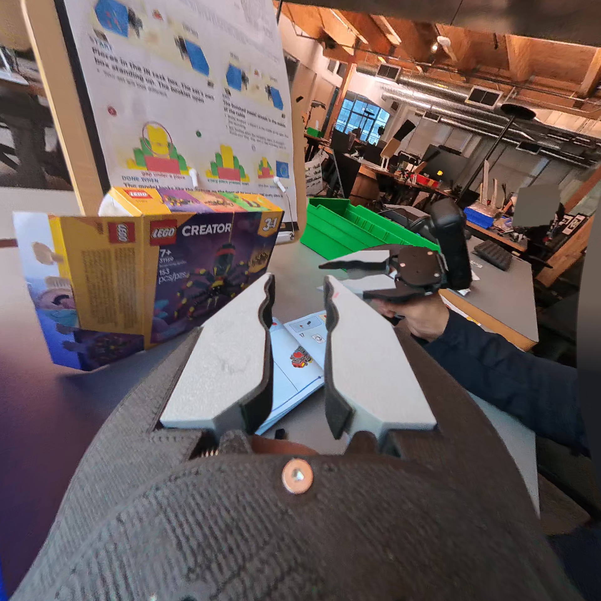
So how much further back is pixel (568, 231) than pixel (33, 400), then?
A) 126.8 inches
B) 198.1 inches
A
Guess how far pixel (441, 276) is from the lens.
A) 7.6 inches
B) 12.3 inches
B
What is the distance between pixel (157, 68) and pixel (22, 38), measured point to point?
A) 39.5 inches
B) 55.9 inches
B
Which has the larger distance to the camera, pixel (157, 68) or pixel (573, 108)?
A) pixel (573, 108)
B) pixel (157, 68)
A
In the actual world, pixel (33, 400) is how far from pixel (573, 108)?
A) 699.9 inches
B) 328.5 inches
B
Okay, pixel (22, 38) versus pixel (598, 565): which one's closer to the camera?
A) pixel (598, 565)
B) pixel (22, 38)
A
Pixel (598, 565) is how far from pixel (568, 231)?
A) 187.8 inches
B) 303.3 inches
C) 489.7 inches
A
